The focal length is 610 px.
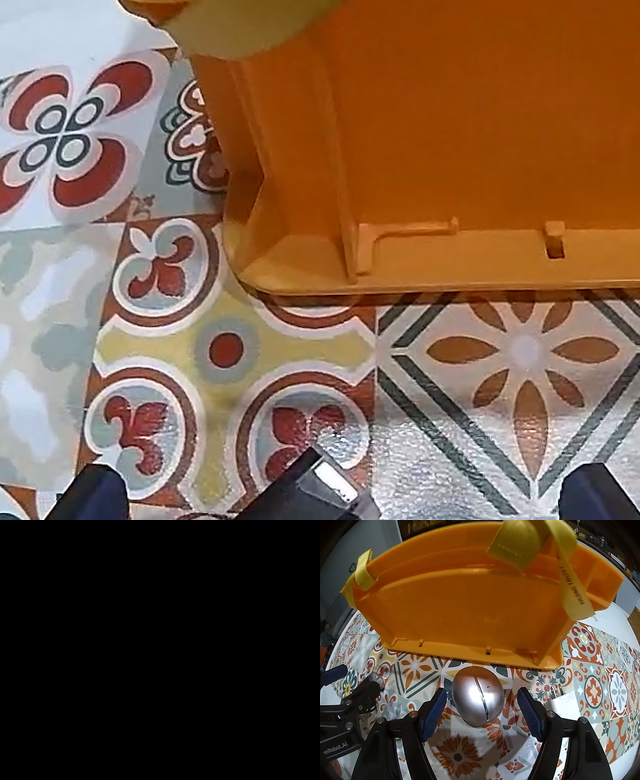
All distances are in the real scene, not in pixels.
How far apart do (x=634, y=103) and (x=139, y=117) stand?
0.641ft

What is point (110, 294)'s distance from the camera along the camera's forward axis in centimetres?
20.2

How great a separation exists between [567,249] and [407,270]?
49mm

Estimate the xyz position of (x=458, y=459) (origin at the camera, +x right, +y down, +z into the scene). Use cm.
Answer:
(3.9, 5.5, 16.0)

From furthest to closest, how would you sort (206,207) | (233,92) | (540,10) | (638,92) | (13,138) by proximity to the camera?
(13,138) > (206,207) > (233,92) > (638,92) > (540,10)

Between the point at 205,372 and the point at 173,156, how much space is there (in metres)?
0.092

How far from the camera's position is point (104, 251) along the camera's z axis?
212 millimetres

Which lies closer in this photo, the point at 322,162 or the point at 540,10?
the point at 540,10

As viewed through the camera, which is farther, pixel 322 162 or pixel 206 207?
pixel 206 207

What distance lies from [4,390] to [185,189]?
98mm

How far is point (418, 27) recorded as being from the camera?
0.335 feet

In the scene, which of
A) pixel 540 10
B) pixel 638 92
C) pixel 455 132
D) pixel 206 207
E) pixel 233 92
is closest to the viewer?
pixel 540 10

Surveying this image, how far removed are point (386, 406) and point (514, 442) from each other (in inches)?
1.51

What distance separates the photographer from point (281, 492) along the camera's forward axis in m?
0.134

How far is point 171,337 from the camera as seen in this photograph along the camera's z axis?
19.1 cm

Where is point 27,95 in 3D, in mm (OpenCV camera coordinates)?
(-145, -84, 270)

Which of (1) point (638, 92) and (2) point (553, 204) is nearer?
(1) point (638, 92)

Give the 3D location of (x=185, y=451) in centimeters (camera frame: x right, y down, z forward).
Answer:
(-4.0, 5.6, 17.1)

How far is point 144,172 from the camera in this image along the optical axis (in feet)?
0.752

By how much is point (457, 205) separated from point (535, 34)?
2.81 inches

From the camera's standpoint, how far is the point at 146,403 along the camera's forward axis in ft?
0.590

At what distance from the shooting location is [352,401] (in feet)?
0.567

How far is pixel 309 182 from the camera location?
15.6cm
